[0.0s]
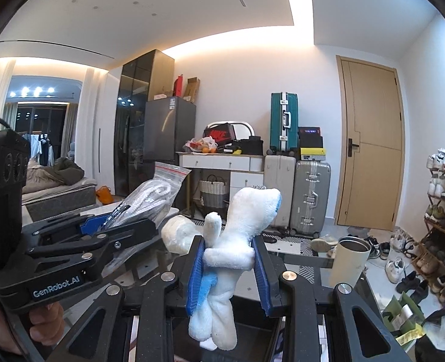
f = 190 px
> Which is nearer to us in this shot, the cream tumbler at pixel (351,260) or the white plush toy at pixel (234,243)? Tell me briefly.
The white plush toy, I think.
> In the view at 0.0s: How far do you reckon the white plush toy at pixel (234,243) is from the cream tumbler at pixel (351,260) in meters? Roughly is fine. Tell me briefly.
Around 0.3 m.
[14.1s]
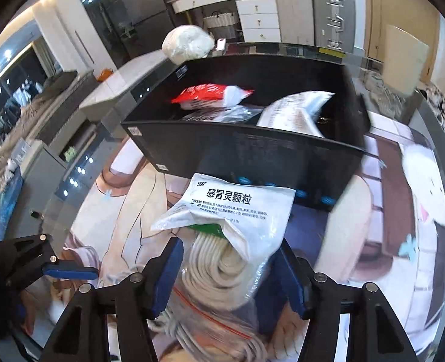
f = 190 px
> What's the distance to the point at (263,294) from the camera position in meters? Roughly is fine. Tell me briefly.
0.1 m.
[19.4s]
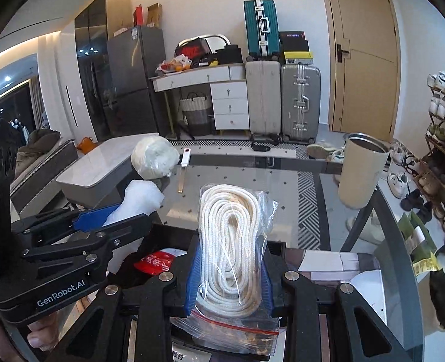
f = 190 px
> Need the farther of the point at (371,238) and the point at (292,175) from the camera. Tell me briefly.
The point at (292,175) is further.
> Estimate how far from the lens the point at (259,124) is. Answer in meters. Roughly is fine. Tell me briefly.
1.7 m from the camera.
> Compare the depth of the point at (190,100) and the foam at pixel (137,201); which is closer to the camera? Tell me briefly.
That would be the foam at pixel (137,201).
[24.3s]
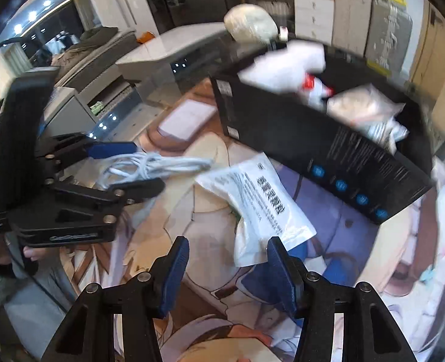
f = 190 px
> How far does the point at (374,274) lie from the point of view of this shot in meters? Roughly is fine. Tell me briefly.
Looks like 0.1 m.
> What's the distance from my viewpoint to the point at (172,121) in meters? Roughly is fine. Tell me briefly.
Looks like 0.2 m.
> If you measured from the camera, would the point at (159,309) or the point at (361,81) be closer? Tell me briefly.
Pretty sure it's the point at (159,309).
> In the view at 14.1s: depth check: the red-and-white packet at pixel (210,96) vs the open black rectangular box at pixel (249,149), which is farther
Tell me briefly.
That would be the red-and-white packet.
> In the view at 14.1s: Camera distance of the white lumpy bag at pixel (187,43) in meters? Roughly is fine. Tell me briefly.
About 0.3 m from the camera.
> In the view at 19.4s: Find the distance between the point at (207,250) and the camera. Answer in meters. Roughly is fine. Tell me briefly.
Its depth is about 0.1 m.
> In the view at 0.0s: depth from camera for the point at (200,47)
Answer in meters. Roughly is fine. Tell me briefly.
It's about 2.4 m away.
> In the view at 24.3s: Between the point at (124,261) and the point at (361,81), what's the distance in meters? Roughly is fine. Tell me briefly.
My estimate is 0.3 m.
